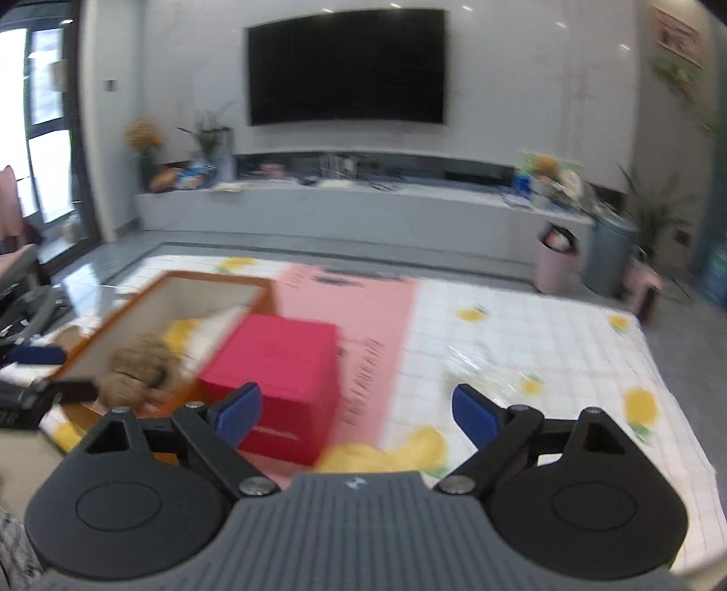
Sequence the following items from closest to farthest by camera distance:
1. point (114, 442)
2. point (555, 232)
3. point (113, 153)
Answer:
point (114, 442)
point (555, 232)
point (113, 153)

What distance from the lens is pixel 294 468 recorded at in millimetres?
345

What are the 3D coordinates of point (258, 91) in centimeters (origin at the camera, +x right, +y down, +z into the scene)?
(-60.1, -130.5, 171.2)

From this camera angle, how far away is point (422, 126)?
1719mm

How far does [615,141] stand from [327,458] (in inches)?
85.84

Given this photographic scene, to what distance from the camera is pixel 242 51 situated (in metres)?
1.659

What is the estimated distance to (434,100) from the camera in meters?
1.532

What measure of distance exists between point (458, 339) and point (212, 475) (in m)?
0.519

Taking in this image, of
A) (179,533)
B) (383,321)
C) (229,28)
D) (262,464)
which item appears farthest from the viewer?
(229,28)

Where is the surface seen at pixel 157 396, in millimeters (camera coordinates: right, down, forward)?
(-250, 112, 363)

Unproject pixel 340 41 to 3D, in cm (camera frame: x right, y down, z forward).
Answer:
(-9.6, -145.1, 145.6)

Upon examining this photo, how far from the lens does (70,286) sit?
1588 millimetres

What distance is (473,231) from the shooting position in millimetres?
1708

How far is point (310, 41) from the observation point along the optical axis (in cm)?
148.5

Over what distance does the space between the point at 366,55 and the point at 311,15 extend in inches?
17.16

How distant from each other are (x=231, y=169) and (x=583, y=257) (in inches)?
89.03

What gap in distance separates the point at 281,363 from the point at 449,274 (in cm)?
139.8

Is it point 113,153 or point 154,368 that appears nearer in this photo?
point 154,368

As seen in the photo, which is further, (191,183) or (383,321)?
(191,183)

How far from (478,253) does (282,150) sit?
1364 millimetres

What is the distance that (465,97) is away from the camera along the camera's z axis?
1.560 meters

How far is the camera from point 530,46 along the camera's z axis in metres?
1.273

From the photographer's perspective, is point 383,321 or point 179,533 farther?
point 383,321
